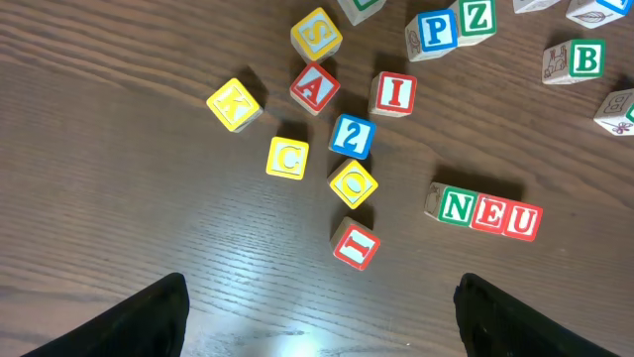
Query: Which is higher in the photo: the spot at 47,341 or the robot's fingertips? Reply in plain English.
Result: In the photo, the robot's fingertips appear higher than the spot at 47,341.
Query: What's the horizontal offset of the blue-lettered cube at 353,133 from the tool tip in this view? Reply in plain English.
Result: 27mm right to line up with the blue-lettered cube at 353,133.
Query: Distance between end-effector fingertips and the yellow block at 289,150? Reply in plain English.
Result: My estimate: 167mm.
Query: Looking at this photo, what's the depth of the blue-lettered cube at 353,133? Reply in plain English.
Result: I'd say 254mm.
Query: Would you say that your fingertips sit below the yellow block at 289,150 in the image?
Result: Yes.
